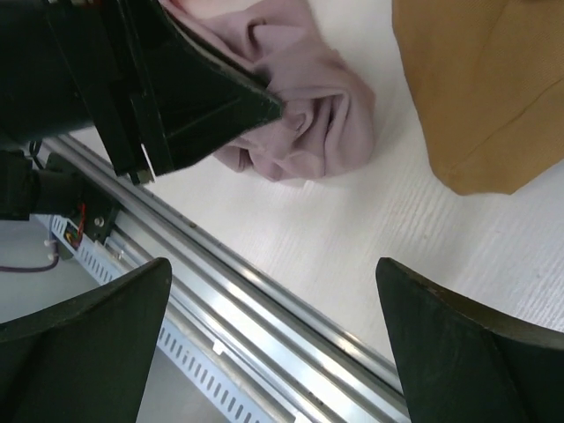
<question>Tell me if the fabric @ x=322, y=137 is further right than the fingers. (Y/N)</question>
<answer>Y.</answer>
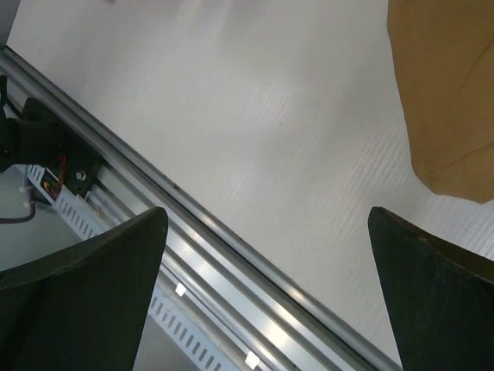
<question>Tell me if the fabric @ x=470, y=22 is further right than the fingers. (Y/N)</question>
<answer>Y.</answer>
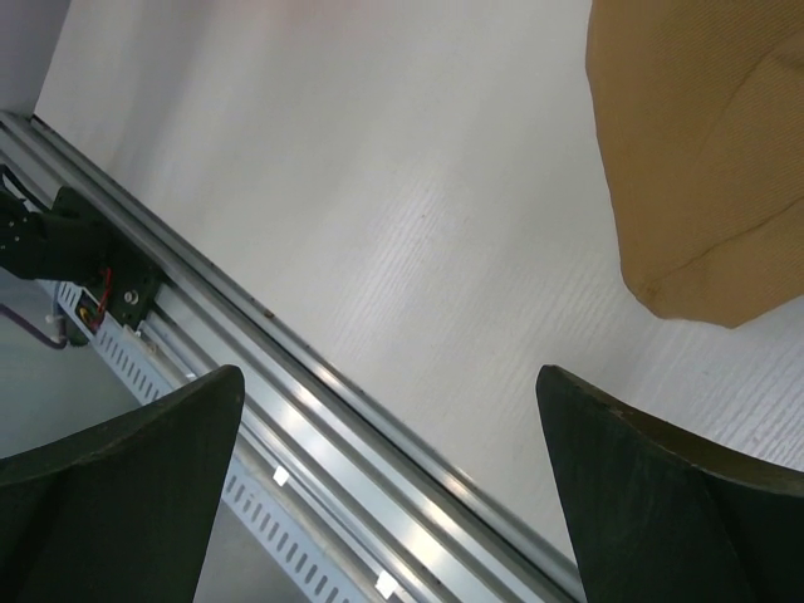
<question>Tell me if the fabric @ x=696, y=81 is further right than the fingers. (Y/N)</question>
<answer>Y.</answer>
